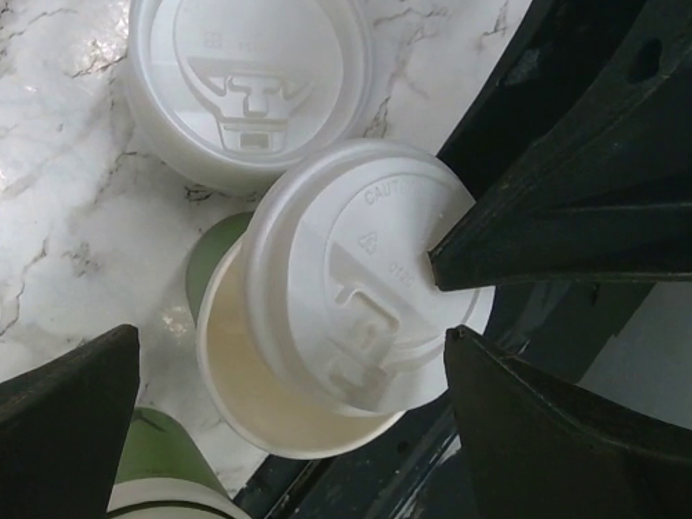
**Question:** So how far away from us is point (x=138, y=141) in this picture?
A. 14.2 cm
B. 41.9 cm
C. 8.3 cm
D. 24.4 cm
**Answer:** D.

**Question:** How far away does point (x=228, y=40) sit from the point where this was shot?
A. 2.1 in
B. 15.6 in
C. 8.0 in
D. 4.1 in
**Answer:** C.

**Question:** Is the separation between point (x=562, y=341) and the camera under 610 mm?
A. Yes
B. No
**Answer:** A.

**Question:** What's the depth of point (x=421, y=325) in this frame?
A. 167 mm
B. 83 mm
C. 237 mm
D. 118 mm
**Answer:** A.

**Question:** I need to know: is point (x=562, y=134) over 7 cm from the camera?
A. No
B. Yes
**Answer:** B.

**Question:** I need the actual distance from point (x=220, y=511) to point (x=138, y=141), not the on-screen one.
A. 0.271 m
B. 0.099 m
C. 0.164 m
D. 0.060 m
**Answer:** C.

